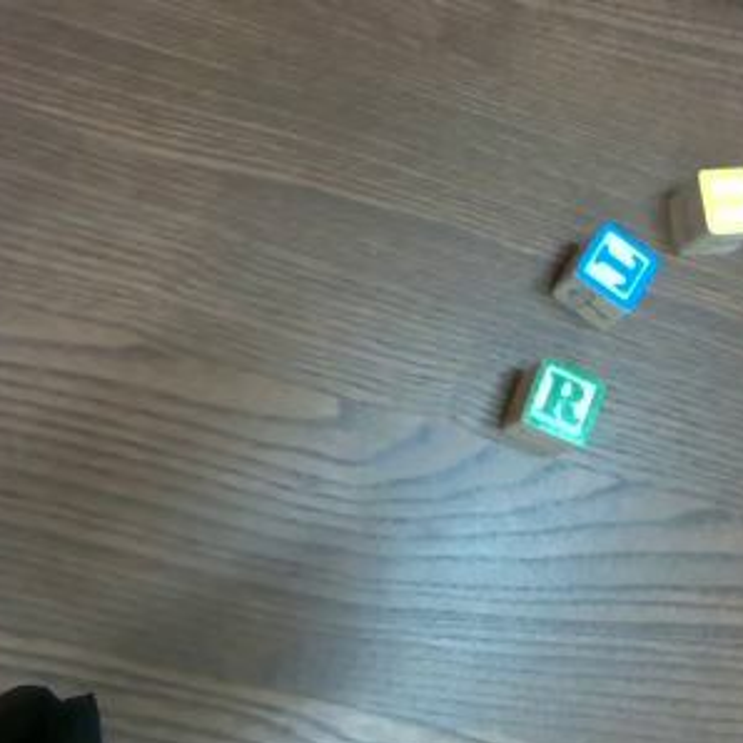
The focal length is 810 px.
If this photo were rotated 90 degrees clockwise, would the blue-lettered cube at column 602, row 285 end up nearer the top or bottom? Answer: bottom
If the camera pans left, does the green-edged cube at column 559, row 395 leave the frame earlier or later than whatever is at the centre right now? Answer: earlier
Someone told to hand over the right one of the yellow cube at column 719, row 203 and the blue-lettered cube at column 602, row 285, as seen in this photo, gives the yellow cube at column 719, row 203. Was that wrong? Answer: no
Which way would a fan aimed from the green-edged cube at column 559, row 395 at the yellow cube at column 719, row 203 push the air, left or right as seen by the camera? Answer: right
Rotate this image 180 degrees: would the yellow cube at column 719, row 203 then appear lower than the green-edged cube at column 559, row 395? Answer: yes
